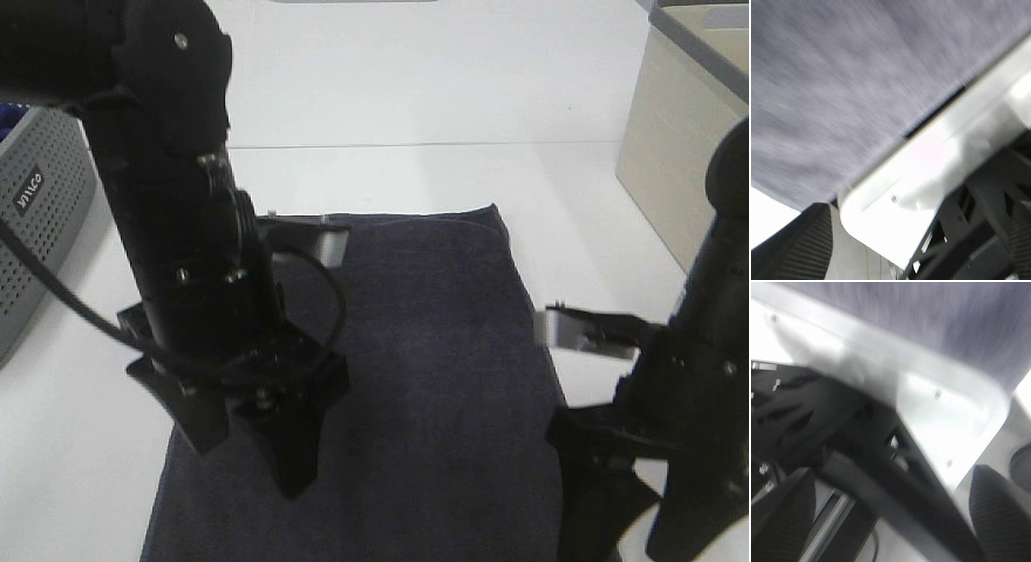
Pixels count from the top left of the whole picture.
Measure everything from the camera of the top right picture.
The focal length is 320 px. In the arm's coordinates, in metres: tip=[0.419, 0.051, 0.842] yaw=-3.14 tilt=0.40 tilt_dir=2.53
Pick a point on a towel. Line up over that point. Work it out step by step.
Towel: at (845, 77)
Where the gripper would land: (865, 103)
Gap right in the picture ≈ -0.010 m
Gap up in the picture ≈ 0.018 m
Picture right, in the arm's axes = (cos(yaw), sin(yaw)) = (cos(-3.14), sin(-3.14)) = (-1.000, -0.002)
Picture up, in the arm's axes = (-sin(yaw), cos(yaw)) = (0.002, -1.000)
Move = gap right * picture right + gap up * picture up = -0.010 * (-1.000, -0.002) + 0.018 * (0.002, -1.000) = (0.010, -0.018) m
Target = tip + move = (0.419, 0.051) + (0.010, -0.018) = (0.429, 0.033) m
Distance to move = sqrt(0.010^2 + (-0.018)^2) = 0.021 m
Already lined up (within 0.02 m)? 0.021 >= 0.02, so no
